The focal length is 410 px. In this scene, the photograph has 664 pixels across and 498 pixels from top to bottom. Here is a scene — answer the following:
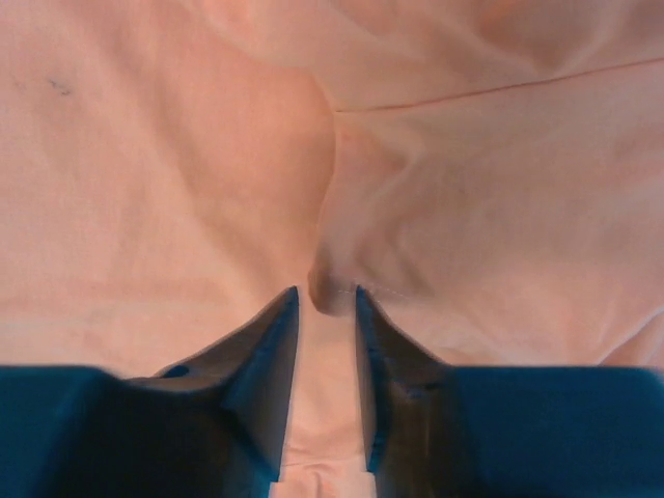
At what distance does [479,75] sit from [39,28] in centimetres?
13.8

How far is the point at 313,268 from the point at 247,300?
36mm

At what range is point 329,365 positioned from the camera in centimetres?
21.6

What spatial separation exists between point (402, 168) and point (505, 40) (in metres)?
0.052

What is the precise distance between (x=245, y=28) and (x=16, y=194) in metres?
0.105

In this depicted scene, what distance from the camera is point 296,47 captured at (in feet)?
0.428

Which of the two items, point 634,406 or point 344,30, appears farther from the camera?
point 344,30

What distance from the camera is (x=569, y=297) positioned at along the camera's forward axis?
18.6cm

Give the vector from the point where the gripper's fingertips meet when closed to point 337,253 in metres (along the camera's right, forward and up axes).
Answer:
(0.004, 0.018, 0.016)

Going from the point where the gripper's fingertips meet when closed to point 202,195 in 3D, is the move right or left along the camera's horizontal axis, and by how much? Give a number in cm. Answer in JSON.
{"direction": "left", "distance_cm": 4.8}

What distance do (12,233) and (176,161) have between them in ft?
0.243

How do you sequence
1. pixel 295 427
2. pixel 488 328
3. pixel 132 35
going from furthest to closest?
pixel 295 427
pixel 488 328
pixel 132 35

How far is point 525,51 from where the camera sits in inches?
5.16

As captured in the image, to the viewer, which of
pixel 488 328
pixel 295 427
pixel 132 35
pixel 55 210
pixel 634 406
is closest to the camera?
pixel 634 406

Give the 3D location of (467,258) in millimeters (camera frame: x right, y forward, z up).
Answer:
(53, 171, -5)

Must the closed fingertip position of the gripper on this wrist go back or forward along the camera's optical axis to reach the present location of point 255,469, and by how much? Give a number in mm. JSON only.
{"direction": "back", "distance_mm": 70}

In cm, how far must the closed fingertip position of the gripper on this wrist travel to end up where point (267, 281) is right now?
4.2

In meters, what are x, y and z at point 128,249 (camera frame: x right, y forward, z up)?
(-0.087, 0.166, -0.001)

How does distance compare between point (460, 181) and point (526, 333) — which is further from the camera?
point (526, 333)

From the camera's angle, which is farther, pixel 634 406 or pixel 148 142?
pixel 148 142

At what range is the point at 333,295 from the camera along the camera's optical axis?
0.591 ft

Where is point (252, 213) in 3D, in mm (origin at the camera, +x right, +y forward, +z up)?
(-35, 162, 13)

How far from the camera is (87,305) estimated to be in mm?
181

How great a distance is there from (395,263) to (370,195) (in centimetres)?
3.3

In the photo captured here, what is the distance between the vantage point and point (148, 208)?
157mm

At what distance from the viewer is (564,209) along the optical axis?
0.163m

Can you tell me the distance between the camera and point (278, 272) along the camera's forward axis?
0.179 metres
